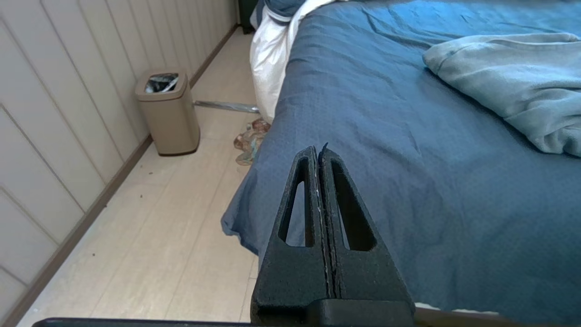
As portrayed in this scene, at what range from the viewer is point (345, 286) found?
0.230 ft

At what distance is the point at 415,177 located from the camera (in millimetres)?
397

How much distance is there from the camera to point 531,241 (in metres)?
0.398

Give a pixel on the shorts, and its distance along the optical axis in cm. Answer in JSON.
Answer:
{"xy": [513, 82], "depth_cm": 41.7}

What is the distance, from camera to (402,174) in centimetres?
39.8

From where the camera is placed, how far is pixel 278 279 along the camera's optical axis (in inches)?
2.80

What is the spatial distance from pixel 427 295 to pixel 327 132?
31.8cm

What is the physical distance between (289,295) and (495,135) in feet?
1.597

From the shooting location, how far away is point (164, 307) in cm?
85.4

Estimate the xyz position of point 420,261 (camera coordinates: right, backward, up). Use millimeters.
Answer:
(197, -445, -143)

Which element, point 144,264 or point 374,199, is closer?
point 374,199

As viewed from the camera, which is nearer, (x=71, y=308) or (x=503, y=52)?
(x=503, y=52)

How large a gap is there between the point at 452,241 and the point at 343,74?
0.340 meters

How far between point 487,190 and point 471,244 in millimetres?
80

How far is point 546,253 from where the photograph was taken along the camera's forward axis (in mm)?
403

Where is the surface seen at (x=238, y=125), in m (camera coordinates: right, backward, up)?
(-0.255, -1.439, 0.208)

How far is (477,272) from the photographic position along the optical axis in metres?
0.436

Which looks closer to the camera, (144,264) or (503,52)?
(503,52)
